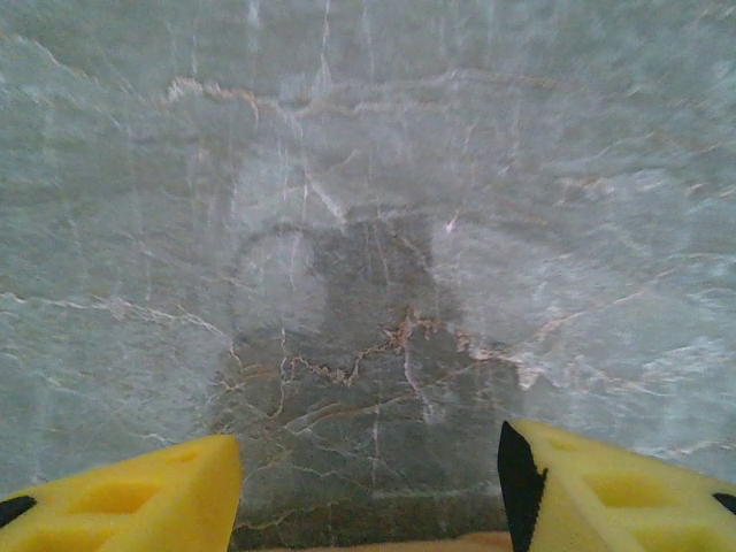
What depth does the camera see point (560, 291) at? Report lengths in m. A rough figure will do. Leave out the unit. 0.11
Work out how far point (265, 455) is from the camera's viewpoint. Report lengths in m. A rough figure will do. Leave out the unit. 0.11
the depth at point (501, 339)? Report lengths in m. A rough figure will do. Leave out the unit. 0.11
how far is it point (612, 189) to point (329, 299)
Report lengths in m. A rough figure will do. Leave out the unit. 0.07
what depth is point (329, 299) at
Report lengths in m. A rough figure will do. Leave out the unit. 0.11
